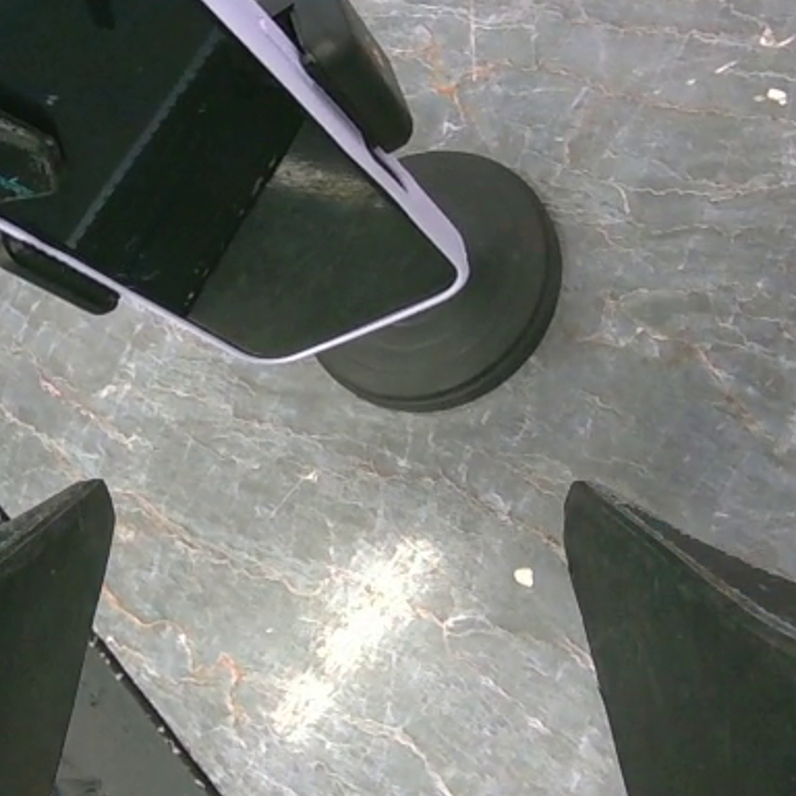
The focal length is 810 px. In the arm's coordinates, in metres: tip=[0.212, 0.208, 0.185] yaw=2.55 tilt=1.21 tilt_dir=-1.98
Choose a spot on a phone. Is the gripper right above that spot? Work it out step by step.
Phone: at (71, 7)
Going straight down, the gripper lands at: (539, 568)
Offset right in the picture ≈ -0.023 m
Offset up in the picture ≈ 0.077 m
Picture right, in the arm's axes = (cos(yaw), sin(yaw)) = (cos(2.55), sin(2.55)) = (-0.830, 0.558)
Picture up, in the arm's axes = (-sin(yaw), cos(yaw)) = (-0.558, -0.830)
Move = offset right × picture right + offset up × picture up = -0.023 × (-0.830, 0.558) + 0.077 × (-0.558, -0.830) = (-0.024, -0.077) m
Goal = tip + move = (0.212, 0.208) + (-0.024, -0.077) = (0.188, 0.131) m
Distance to move = √((-0.024)² + (-0.077)²) = 0.081 m
Lined up (within 0.02 m)? 0.081 ≥ 0.02, so no
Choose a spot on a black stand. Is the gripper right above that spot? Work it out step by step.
Black stand: at (455, 353)
Going straight down, the gripper lands at: (539, 568)
Offset right in the picture ≈ -0.022 m
Offset up in the picture ≈ 0.081 m
Picture right, in the arm's axes = (cos(yaw), sin(yaw)) = (cos(2.55), sin(2.55)) = (-0.830, 0.558)
Picture up, in the arm's axes = (-sin(yaw), cos(yaw)) = (-0.558, -0.830)
Move = offset right × picture right + offset up × picture up = -0.022 × (-0.830, 0.558) + 0.081 × (-0.558, -0.830) = (-0.027, -0.080) m
Goal = tip + move = (0.212, 0.208) + (-0.027, -0.080) = (0.185, 0.128) m
Distance to move = √((-0.027)² + (-0.080)²) = 0.084 m
Lined up (within 0.02 m)? 0.084 ≥ 0.02, so no
